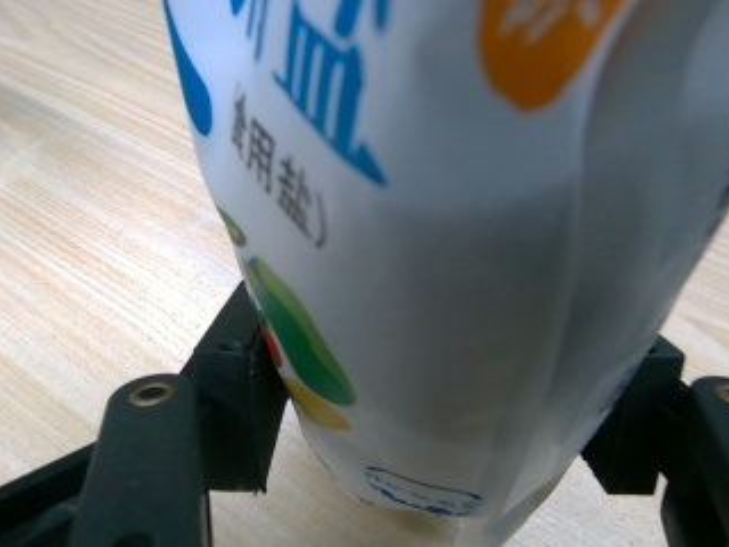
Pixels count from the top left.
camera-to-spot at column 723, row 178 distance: 4.2 cm
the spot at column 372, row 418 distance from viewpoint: 6.4 cm
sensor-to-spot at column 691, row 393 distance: 6.9 cm
